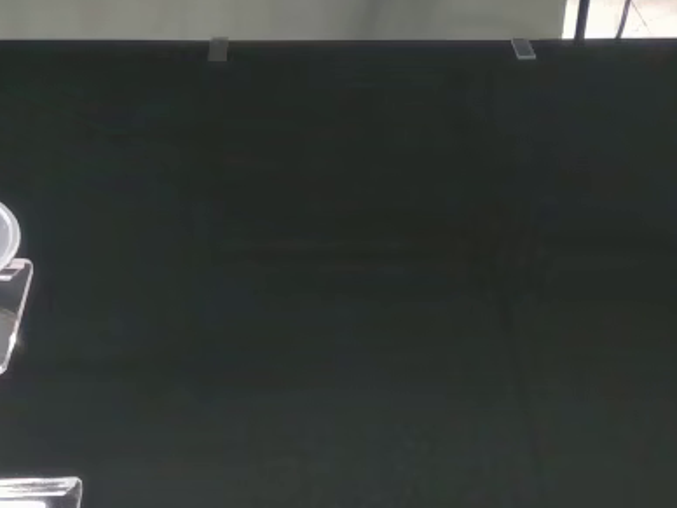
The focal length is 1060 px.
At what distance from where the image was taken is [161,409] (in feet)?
2.187

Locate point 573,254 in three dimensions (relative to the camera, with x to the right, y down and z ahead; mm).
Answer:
(176, 0, 802)

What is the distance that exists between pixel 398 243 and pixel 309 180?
107mm

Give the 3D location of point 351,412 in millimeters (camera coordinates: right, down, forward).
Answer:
(8, 100, 668)

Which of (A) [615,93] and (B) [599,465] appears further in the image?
(A) [615,93]

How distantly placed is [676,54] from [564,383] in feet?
1.607

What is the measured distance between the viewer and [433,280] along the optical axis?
774 millimetres

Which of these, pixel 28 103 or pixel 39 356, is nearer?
pixel 39 356

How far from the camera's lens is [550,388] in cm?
68.9

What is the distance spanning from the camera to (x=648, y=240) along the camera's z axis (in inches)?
32.19

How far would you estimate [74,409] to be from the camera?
665 mm

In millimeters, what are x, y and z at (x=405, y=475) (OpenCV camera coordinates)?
(40, 132, 628)

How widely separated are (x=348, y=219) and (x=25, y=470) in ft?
1.052

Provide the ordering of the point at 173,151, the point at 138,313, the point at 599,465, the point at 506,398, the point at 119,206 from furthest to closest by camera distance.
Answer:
the point at 173,151 > the point at 119,206 > the point at 138,313 > the point at 506,398 > the point at 599,465

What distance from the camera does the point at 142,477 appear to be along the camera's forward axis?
2.041 ft

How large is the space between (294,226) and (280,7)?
2.534 feet

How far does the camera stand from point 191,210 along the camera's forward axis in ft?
2.738

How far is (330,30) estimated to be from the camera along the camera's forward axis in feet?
5.076

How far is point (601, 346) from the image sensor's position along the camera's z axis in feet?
2.367

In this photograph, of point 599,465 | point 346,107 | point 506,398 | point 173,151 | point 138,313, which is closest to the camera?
point 599,465

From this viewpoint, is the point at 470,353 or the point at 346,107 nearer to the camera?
the point at 470,353

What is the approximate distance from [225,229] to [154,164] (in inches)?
4.31

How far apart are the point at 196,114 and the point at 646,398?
0.470 meters
